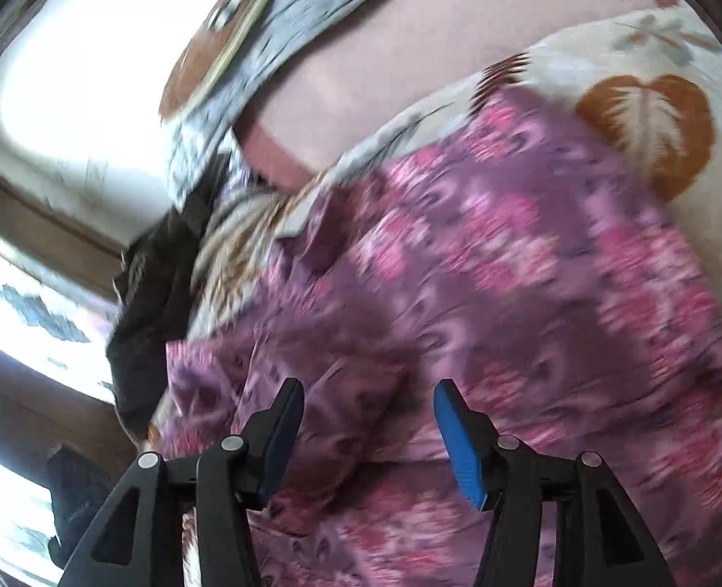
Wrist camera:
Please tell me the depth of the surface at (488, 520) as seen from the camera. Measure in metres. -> Roughly 0.081 m.
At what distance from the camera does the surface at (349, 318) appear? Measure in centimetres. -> Roughly 19.6 cm from the viewpoint.
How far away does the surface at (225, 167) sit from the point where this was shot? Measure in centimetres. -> It's roughly 55.3 cm from the lens.
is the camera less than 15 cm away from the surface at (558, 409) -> yes
